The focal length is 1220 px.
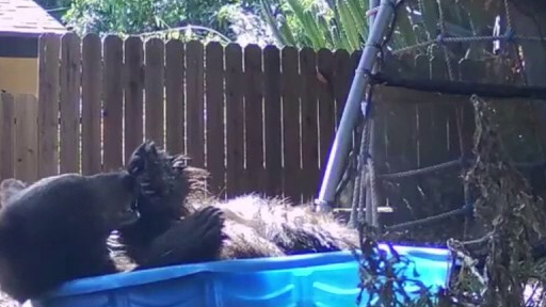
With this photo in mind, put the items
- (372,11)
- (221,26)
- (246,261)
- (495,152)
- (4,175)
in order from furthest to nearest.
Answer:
(221,26) > (4,175) > (372,11) > (246,261) > (495,152)

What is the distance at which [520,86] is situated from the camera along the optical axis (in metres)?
7.04

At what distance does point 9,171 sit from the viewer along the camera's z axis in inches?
319

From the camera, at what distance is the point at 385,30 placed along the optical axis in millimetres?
6693

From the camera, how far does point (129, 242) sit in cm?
509

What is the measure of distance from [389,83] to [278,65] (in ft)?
7.22

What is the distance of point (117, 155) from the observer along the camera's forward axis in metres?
8.01

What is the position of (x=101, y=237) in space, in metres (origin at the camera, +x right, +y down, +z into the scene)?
(-0.68, 0.33, 4.80)

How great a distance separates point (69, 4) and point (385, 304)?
92.8 ft

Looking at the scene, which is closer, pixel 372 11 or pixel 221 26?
pixel 372 11

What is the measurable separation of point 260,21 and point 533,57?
9.03m

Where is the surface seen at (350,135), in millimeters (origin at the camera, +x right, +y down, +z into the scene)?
(402, -93, 6475)

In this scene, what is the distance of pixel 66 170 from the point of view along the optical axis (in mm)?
7962

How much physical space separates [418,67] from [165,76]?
6.05ft

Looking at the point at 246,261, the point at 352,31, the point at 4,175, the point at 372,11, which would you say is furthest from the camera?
the point at 352,31

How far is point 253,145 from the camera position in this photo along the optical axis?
857cm

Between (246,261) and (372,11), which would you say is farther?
(372,11)

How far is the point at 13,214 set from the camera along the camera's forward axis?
4.62 m

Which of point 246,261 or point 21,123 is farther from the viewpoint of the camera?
point 21,123

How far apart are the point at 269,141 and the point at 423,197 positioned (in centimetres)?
114

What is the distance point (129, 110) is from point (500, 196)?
5338mm

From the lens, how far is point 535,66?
755 cm

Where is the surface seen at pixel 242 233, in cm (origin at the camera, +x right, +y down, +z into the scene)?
(-12, 32, 481)
